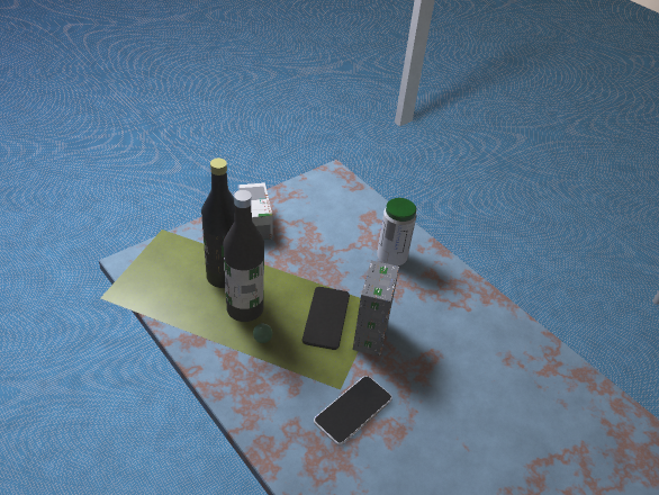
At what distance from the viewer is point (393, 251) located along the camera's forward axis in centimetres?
147.2

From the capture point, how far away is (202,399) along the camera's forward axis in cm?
123.1

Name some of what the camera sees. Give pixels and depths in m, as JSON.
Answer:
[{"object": "phone", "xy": [352, 410], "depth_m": 1.227}, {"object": "bottle", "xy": [244, 263], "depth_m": 1.250}, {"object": "box", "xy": [375, 307], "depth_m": 1.235}]

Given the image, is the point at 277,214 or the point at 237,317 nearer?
the point at 237,317

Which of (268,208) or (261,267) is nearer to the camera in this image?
(261,267)

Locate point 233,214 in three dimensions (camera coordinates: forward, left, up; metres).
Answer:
(1.305, 0.186, 0.064)

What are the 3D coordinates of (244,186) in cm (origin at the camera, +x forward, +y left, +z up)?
(156.0, 19.7, 14.2)

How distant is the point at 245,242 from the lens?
1227 millimetres

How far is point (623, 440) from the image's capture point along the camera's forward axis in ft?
4.040

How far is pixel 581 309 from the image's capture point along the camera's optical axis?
2749 mm

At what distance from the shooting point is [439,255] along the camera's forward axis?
154.5cm

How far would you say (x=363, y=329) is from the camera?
1.283 meters

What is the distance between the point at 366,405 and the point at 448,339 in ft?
0.800

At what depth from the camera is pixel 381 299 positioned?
3.991ft

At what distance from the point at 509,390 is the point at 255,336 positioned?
0.499 meters

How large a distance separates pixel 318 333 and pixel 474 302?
1.155 feet

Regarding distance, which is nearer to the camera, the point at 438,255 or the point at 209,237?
the point at 209,237

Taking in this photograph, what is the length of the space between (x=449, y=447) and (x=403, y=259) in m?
0.447
